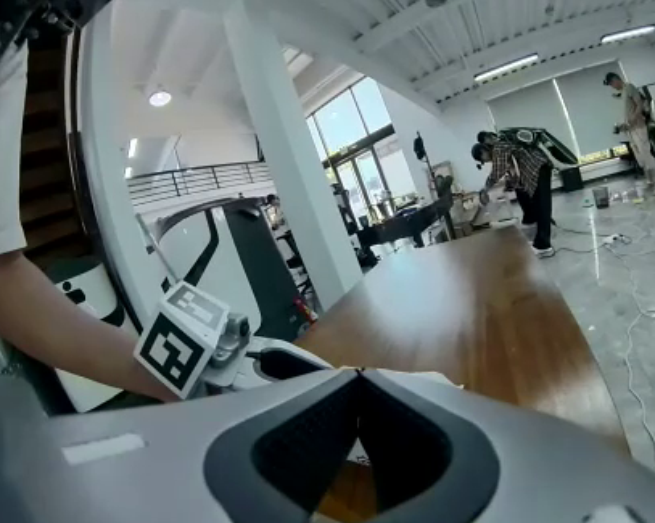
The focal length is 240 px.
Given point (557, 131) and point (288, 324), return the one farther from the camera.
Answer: point (557, 131)
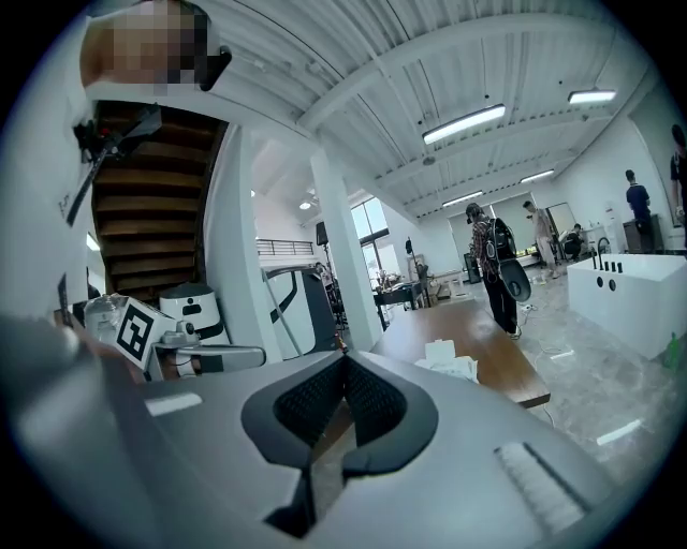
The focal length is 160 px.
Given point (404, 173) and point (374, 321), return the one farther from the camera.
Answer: point (404, 173)
